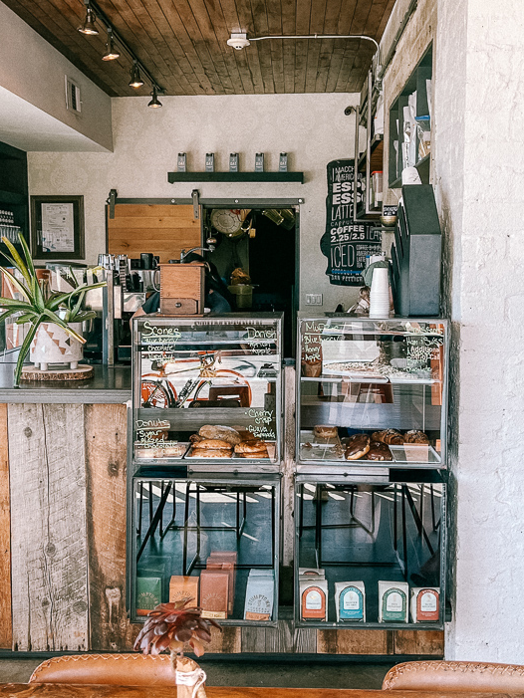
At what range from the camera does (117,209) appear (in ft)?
21.8

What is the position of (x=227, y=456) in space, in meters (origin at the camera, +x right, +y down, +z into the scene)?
(-0.13, 0.40, 2.50)

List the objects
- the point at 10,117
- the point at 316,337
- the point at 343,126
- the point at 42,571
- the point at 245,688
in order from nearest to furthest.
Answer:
the point at 245,688
the point at 316,337
the point at 42,571
the point at 10,117
the point at 343,126

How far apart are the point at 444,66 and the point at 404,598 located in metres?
2.08

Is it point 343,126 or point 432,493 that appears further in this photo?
point 343,126

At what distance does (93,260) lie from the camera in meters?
6.66

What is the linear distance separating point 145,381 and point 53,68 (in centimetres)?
360

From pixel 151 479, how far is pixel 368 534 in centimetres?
96

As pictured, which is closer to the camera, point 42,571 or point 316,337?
point 316,337

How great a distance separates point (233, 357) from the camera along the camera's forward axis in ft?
8.08

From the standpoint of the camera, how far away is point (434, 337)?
2361 millimetres

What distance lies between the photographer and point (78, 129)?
554 cm

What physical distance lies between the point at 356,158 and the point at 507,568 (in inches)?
172

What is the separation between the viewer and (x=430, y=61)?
302 cm

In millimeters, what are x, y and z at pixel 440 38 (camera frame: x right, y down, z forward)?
(734, -1276, 2631)

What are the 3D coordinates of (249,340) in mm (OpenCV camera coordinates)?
(-45, -36, 2437)

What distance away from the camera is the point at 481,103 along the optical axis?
89.9 inches

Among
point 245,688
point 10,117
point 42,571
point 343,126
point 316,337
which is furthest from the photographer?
point 343,126

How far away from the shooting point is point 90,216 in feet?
21.9

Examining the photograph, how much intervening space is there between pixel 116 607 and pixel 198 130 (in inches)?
196

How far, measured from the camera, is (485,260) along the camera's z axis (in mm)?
2341

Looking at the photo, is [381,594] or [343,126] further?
[343,126]

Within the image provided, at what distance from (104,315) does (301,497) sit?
1.23m
